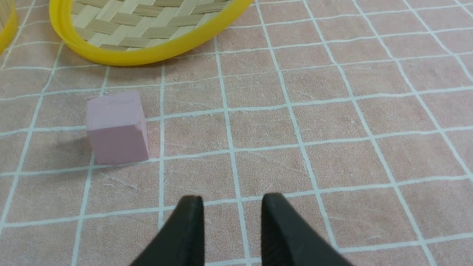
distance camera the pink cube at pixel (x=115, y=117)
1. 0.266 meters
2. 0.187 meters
1
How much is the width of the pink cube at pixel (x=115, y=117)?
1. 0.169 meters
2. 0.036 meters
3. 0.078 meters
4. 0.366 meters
2
